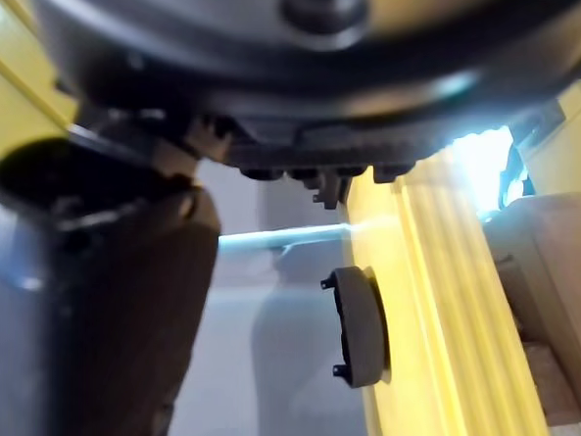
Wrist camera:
Looking at the spot at 250,26 and the spot at 303,164, the one further back is the spot at 303,164.
Of the spot at 360,216 and the spot at 474,273, the lower depth value goes to the spot at 474,273.
The 3D distance between the spot at 459,360 and the spot at 360,216 comes to 223 mm.
